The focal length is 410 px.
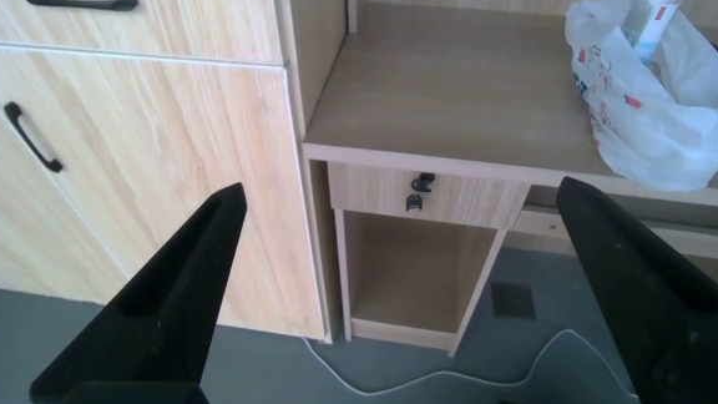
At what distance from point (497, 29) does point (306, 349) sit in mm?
797

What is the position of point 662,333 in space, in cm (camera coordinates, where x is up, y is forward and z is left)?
(-2.8, 8.5, -6.4)

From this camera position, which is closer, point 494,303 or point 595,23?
point 595,23

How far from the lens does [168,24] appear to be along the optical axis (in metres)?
0.429

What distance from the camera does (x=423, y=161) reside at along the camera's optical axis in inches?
20.11

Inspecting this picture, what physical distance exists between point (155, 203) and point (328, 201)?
27.5cm

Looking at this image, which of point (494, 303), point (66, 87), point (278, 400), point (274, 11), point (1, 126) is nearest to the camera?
point (274, 11)

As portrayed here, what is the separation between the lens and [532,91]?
602mm

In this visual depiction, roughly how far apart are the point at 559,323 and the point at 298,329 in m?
0.648

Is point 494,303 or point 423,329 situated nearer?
point 423,329

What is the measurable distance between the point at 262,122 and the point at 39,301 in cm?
94.4

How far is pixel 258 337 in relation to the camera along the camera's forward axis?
0.991m

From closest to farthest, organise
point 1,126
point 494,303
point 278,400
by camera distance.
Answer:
1. point 1,126
2. point 278,400
3. point 494,303

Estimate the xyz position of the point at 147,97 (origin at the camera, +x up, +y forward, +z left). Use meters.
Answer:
(0.127, 0.501, 0.259)

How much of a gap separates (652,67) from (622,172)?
8.92 inches

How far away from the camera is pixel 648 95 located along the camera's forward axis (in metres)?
0.441

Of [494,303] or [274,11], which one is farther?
[494,303]

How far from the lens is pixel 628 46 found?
470 millimetres

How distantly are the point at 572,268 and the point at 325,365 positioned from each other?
716 mm

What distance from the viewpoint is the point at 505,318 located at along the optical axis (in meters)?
1.022

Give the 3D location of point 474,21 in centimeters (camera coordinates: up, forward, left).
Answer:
(32.2, 73.6, -20.6)

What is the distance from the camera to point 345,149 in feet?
1.700

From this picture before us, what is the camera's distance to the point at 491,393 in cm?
91.6
